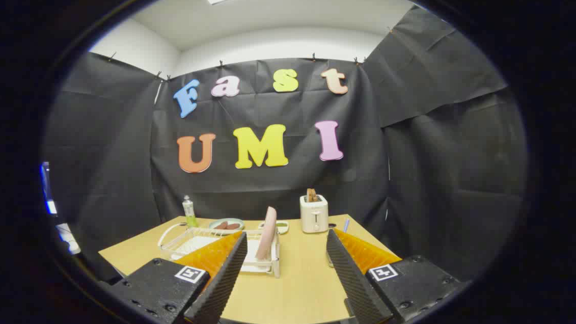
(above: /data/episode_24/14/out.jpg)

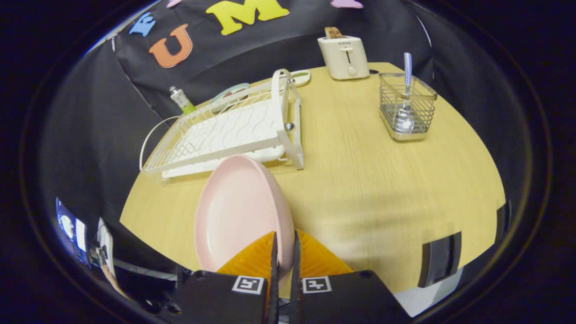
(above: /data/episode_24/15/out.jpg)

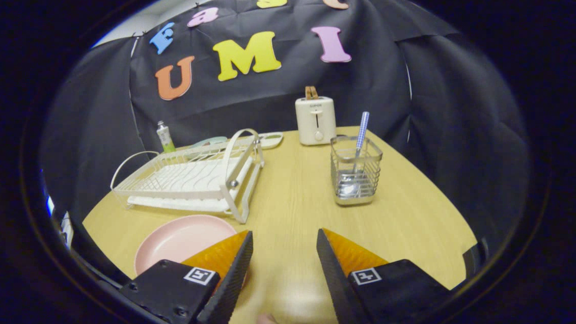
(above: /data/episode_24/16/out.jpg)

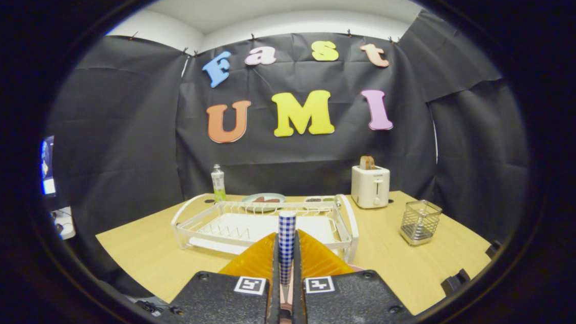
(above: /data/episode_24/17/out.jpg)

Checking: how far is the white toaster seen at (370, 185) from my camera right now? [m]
0.530
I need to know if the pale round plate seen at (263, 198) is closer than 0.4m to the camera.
no
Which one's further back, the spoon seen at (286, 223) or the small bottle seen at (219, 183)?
small bottle
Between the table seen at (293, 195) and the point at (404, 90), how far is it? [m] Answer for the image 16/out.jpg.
0.884
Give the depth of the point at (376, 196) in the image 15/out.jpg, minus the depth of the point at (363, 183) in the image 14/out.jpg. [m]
-0.825
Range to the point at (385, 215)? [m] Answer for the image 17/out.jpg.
0.456
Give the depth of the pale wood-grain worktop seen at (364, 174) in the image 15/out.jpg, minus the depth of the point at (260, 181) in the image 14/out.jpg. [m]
-0.797
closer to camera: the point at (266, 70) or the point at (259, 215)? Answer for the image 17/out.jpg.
point at (259, 215)
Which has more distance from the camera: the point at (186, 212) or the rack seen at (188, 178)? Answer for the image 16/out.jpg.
rack seen at (188, 178)
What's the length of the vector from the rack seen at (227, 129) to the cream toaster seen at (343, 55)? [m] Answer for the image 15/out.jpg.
0.392
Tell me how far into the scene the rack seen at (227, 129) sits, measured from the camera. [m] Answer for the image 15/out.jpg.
0.399
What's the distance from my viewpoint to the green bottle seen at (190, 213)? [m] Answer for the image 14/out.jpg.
0.717
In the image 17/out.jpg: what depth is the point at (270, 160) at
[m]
0.904
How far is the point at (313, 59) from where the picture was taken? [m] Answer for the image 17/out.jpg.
0.859
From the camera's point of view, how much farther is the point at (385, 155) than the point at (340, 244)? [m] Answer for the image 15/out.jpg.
0.068
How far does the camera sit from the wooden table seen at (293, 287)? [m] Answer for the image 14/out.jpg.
0.295
